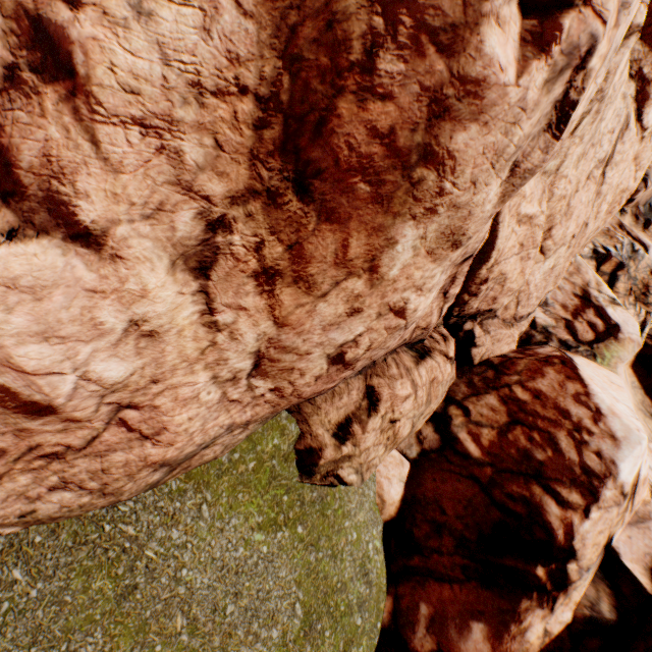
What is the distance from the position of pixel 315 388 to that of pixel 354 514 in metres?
2.13

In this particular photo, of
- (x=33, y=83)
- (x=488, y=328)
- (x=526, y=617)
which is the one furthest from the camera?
(x=488, y=328)

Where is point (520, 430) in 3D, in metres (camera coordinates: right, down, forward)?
(2.91, 1.56, 4.88)

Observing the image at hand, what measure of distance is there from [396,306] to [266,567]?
315cm

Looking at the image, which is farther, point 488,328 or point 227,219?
point 488,328

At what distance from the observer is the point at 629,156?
6.14 meters

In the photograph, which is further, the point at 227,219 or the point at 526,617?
the point at 526,617

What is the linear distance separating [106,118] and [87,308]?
1015 millimetres

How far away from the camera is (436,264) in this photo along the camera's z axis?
2.63 meters

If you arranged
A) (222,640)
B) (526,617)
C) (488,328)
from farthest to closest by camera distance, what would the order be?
(488,328), (526,617), (222,640)

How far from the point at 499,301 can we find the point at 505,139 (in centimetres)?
393

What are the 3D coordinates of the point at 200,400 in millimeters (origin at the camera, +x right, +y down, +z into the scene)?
(-1067, 635, 2766)

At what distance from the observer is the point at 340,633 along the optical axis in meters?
3.91

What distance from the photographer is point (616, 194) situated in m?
6.89

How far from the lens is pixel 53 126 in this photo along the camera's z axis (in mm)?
1633

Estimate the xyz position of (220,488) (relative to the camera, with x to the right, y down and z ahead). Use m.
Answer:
(-1.10, 1.69, 3.39)

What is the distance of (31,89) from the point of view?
1596 millimetres

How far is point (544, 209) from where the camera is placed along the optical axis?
486cm

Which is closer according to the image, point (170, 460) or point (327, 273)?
point (327, 273)

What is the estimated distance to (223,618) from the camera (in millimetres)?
3293

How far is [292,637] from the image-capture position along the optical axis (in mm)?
3576

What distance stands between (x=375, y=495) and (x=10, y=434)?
4085 millimetres

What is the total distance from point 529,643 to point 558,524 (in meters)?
1.47
